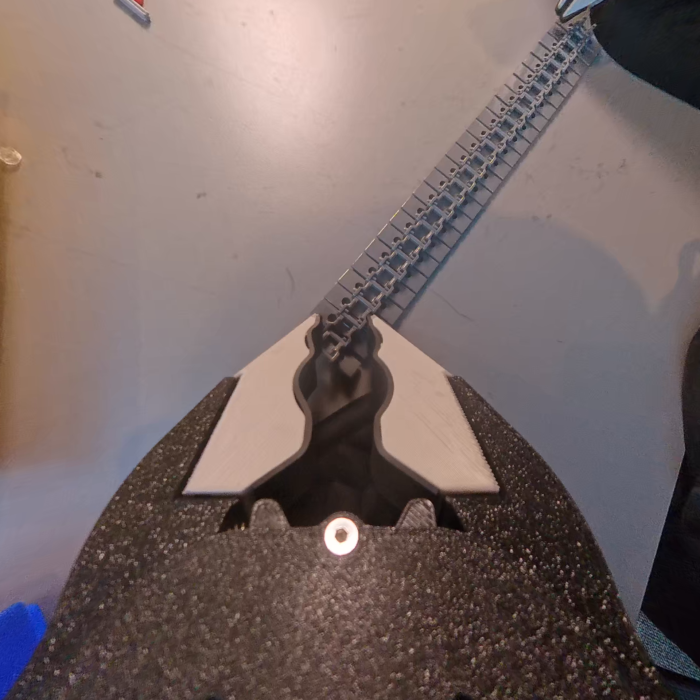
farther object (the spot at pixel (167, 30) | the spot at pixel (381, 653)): spot at pixel (167, 30)
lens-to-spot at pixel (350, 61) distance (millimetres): 183
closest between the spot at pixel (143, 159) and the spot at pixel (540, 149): spot at pixel (143, 159)
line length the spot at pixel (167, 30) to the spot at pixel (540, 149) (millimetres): 237
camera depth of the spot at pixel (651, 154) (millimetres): 207
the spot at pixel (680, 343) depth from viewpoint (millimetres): 188
